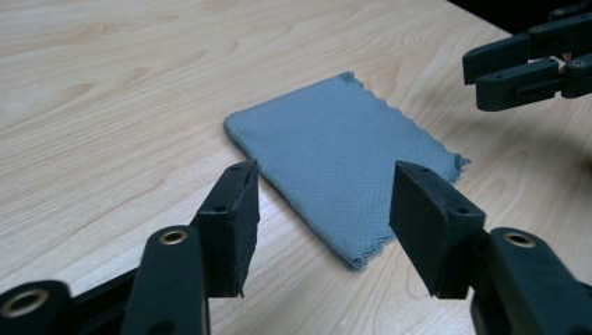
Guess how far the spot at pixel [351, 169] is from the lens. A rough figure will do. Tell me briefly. I'd estimate 19 cm.
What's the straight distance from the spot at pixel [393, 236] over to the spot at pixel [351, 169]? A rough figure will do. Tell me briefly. roughly 5 cm
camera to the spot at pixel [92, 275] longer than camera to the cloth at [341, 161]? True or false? false
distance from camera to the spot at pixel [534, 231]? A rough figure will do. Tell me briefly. Close to 19 cm.
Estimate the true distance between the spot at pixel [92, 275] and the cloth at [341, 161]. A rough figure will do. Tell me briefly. Approximately 14 cm.
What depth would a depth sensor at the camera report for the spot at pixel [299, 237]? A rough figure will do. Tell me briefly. Maybe 16 cm.
